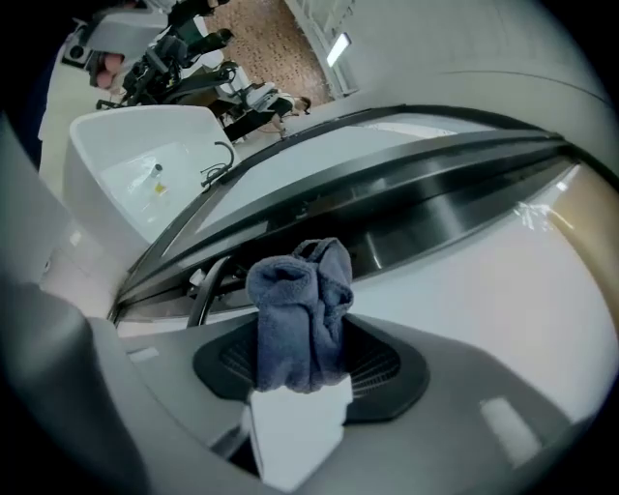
**Question:** is the spot at pixel (x=395, y=157) further away than 4 in from cam
**Answer:** Yes.

**Question:** is the handle seen at (x=208, y=289) further away than 3.5 in from cam
**Answer:** Yes.

**Question:** is the cloth seen at (x=301, y=305) further away than 4.4 in from cam
**Answer:** No.

**Question:** is the spot at pixel (x=205, y=245) further away than 5 in from cam
**Answer:** Yes.

**Question:** is the spot at pixel (x=240, y=171) further away than 100 in from cam
**Answer:** No.

**Question:** is the spot at pixel (x=224, y=204) further away than 69 in from cam
**Answer:** No.

**Question:** How far away from the viewer does the spot at pixel (x=358, y=246) sit?
**Answer:** Roughly 6.7 in from the viewpoint.

**Question:** The cloth seen at (x=301, y=305) from the handle seen at (x=208, y=289), distance?
**Answer:** That's roughly 4.9 in.

